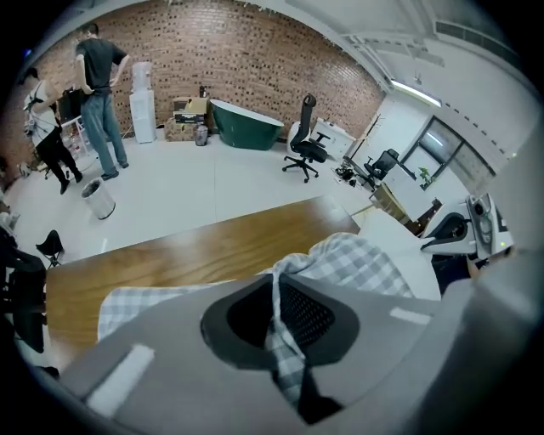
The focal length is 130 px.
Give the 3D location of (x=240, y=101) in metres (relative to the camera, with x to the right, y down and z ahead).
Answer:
(-0.706, -2.175, 1.954)

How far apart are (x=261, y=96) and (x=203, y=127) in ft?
4.320

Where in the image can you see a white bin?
[100,198]

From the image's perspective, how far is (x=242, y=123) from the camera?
1756 mm

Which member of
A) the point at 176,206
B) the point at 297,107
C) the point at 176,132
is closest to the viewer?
the point at 176,206

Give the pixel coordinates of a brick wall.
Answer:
(254, 60)

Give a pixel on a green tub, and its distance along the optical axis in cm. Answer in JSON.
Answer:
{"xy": [246, 124], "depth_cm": 178.4}

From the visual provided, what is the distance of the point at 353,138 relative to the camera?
2.970m

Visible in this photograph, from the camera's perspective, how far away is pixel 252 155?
2.085 m

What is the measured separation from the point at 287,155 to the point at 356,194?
1698mm

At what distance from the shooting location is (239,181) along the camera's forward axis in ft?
5.171

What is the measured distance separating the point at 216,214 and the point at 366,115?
5020mm

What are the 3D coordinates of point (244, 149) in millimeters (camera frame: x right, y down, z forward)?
(-583, -1159, 2135)

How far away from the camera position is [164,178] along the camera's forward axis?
1.218 metres

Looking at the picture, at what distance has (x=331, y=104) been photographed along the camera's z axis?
8.362ft

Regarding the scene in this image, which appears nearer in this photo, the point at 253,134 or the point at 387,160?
the point at 253,134

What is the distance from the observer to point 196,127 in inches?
66.73

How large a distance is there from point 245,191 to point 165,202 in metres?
0.882

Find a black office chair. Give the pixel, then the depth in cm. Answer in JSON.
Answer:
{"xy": [303, 136], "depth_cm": 185.4}

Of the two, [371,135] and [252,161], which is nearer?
[252,161]

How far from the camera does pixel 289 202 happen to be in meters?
1.616
